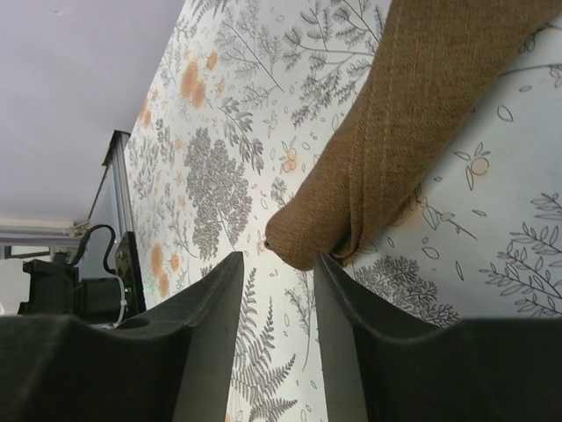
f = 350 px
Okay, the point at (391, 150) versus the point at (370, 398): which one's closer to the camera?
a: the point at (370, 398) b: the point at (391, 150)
a: the point at (370, 398)
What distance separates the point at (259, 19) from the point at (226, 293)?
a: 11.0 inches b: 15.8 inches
a: 11.0 inches
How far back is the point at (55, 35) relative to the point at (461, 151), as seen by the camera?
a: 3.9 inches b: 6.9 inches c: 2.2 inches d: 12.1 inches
d: 12.1 inches
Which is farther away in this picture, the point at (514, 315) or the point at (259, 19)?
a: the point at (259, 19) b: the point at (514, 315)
a: the point at (259, 19)
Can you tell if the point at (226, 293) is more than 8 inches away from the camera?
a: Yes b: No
b: No
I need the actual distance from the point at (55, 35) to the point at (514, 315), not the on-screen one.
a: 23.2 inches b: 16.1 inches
a: 23.2 inches
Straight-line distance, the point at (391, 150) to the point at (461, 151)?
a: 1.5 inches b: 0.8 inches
a: 1.5 inches
